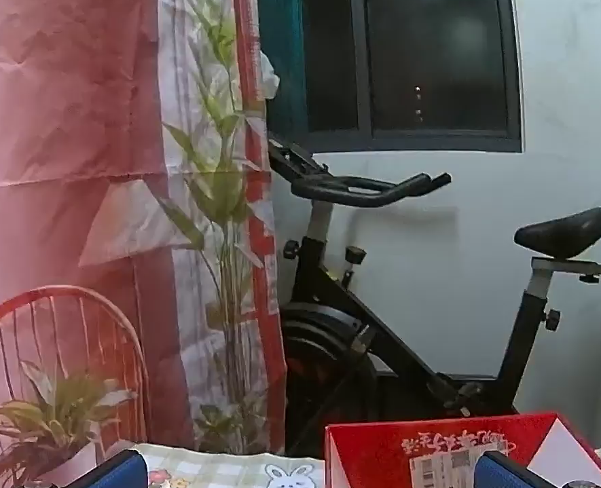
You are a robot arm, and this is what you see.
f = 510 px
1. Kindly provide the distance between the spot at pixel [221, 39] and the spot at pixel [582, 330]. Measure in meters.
Approximately 1.271 meters.
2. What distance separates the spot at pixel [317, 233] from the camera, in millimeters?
1341 millimeters, roughly.
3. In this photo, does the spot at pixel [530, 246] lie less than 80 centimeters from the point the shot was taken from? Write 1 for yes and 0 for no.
0
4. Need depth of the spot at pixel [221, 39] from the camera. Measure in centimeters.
About 102.4 centimeters.
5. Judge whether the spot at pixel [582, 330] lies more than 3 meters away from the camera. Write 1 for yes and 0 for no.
0
